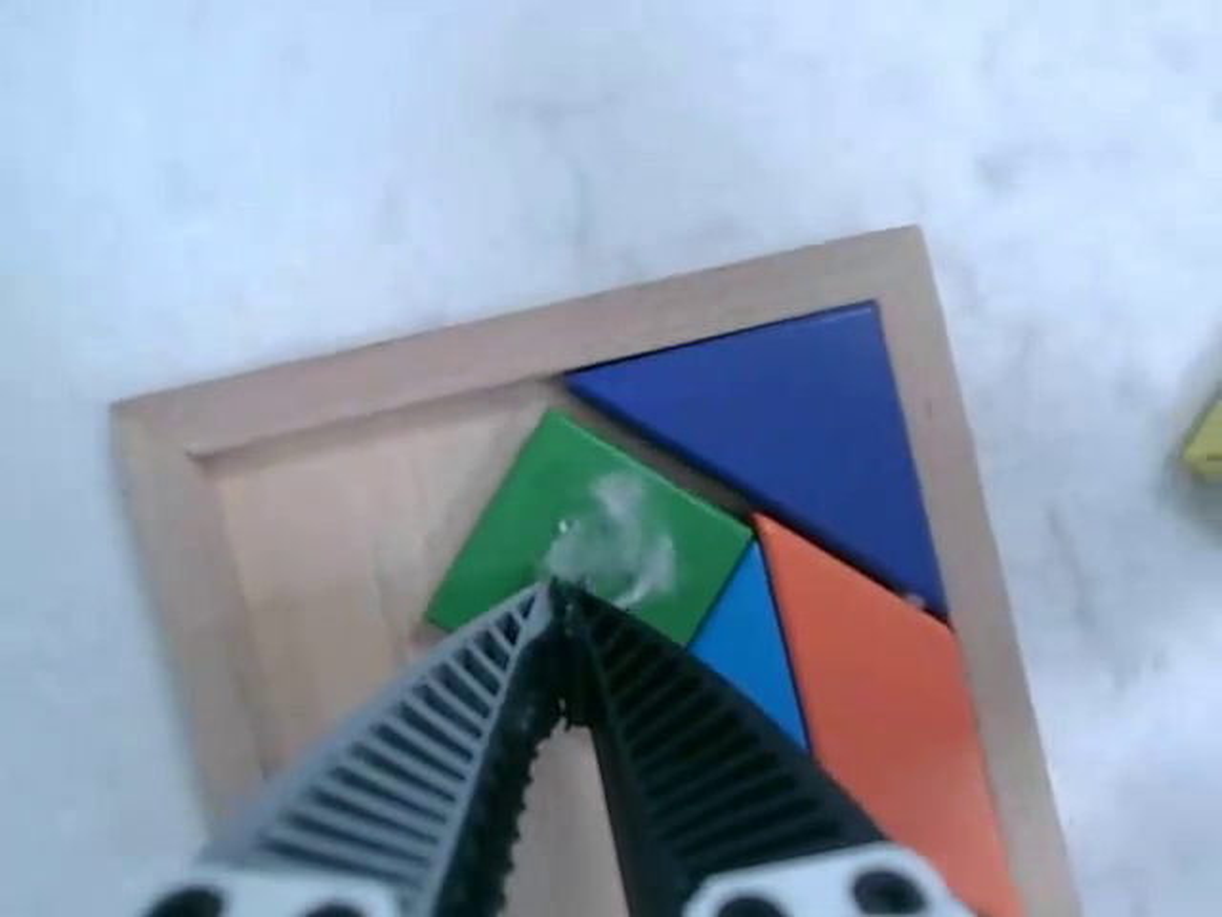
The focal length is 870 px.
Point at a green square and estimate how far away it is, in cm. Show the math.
Position in the image: (579, 507)
Endpoints: (486, 510), (691, 635)
Size in the image = √((691 − 486)² + (635 − 510)²) = 240 px
Actual size ≈ 3.3 cm
Depth = focal length × actual size ÷ size in the image = 870 × 3.3 ÷ 240 = 12.0 cm
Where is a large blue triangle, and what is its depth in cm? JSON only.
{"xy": [783, 409], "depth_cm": 11.8}
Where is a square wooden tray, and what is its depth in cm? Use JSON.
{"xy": [308, 495], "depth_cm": 11.8}
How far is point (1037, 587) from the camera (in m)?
0.127
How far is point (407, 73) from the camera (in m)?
0.118
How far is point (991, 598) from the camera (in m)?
0.122
